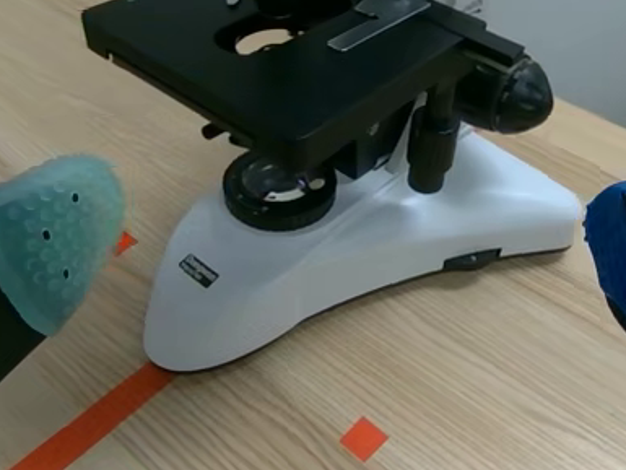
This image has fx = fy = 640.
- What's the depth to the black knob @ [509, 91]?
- 32.3 cm
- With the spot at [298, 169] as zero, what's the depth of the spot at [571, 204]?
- 17.7 cm
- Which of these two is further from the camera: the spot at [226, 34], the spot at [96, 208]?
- the spot at [226, 34]
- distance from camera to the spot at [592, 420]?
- 36.2 cm
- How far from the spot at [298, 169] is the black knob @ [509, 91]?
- 14.2 cm
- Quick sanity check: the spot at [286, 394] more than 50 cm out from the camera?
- no
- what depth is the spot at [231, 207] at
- 37.0 cm
